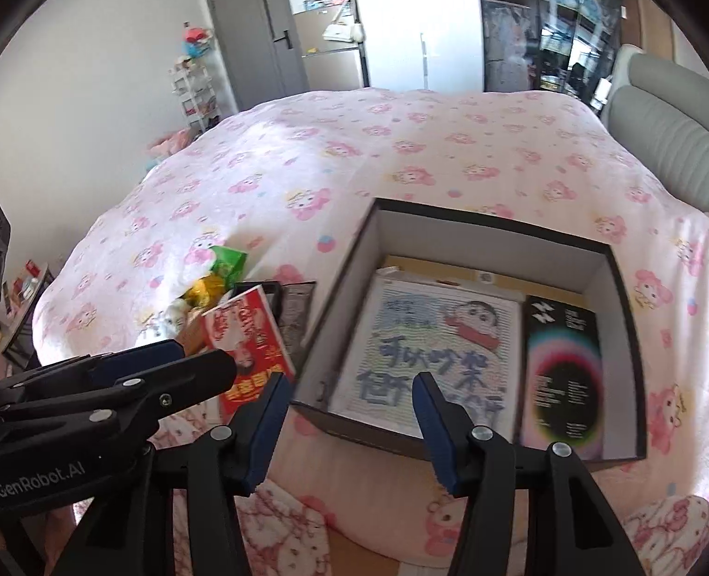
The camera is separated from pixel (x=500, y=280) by 32 centimeters.
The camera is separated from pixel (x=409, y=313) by 29 centimeters.
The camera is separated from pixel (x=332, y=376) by 26 centimeters.
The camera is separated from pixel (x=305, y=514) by 21 centimeters.
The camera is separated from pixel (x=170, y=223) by 54 centimeters.
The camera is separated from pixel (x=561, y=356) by 23 centimeters.
